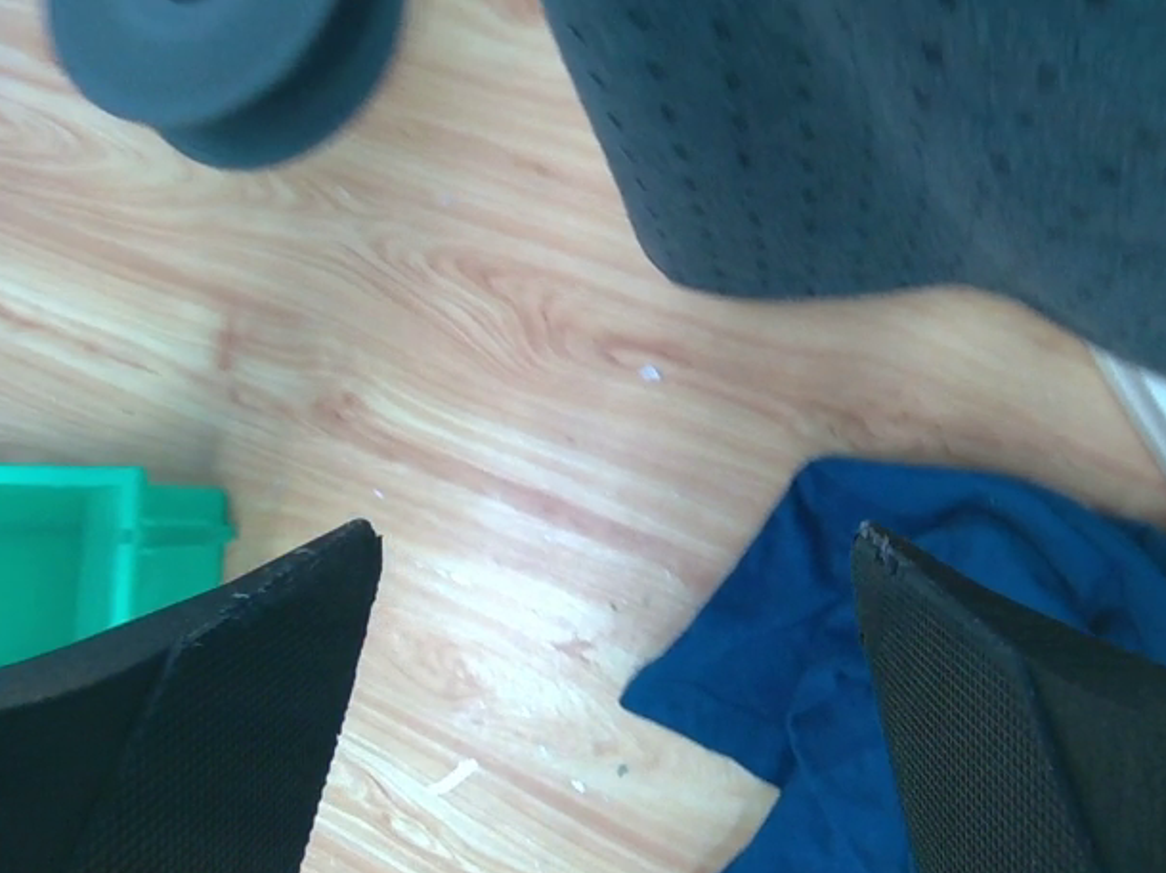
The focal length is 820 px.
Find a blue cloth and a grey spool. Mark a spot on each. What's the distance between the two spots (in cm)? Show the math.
Blue cloth: pixel (755, 684), depth ≈ 39.9 cm
Grey spool: pixel (237, 62), depth ≈ 44.1 cm
Offset across the image ≈ 42.4 cm
Depth offset = 44.1 - 39.9 = 4.2 cm
Straight-line distance = sqrt(offset across the image^2 + depth offset^2) = sqrt(42.4^2 + 4.2^2) = 42.6 cm
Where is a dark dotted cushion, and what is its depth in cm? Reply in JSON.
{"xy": [1144, 149], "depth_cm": 14.8}
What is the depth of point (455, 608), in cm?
45.2
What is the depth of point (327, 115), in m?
0.494
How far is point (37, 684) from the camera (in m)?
0.075
